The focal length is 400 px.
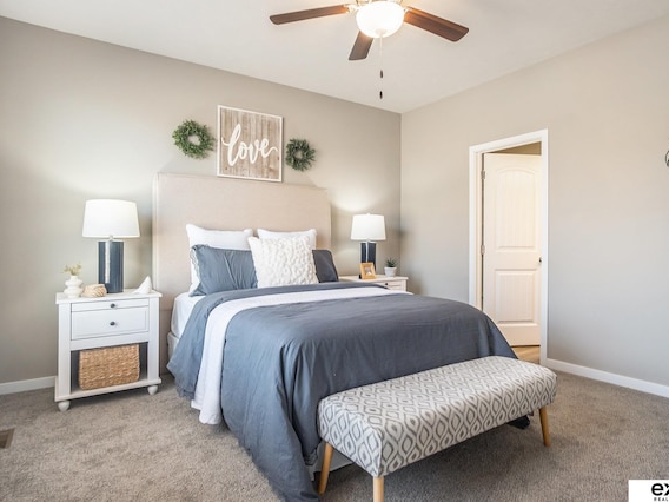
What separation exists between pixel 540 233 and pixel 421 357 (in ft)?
9.89

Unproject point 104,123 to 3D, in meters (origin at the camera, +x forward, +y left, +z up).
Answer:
(3.20, 1.82, 1.01)

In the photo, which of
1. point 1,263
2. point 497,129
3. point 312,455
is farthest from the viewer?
point 497,129

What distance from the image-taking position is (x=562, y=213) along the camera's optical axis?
3436 mm

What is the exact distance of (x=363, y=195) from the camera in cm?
467

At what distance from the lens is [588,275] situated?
327 centimetres

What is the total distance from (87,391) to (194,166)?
1.97m

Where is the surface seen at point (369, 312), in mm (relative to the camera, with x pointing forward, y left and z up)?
(2190, -189, -337)

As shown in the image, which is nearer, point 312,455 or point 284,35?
point 312,455

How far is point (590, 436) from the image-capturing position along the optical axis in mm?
2234

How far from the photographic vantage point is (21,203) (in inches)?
115

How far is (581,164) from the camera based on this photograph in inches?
130

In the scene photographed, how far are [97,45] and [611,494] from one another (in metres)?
4.30

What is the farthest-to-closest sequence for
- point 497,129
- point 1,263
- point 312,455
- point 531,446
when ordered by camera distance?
point 497,129 > point 1,263 > point 531,446 > point 312,455

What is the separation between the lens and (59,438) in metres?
2.23

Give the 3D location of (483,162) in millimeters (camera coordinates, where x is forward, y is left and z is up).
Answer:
(4217, -1565, 933)

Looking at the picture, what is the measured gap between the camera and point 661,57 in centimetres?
284

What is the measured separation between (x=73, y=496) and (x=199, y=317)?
107 centimetres

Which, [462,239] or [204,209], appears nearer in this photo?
[204,209]

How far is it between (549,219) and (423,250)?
4.88 ft

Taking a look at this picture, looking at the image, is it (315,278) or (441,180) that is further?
(441,180)

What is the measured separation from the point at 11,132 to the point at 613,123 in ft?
14.7

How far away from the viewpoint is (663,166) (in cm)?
283
